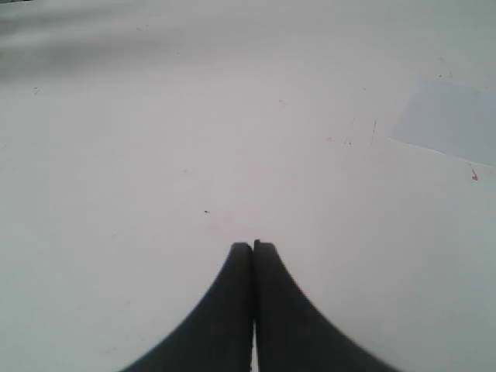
Does the white paper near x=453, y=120 sit on the left-hand side of the gripper in this picture? (yes/no)
no

Approach-axis distance from fingertips to the white paper, please. (in cm) Digits only.
24.3

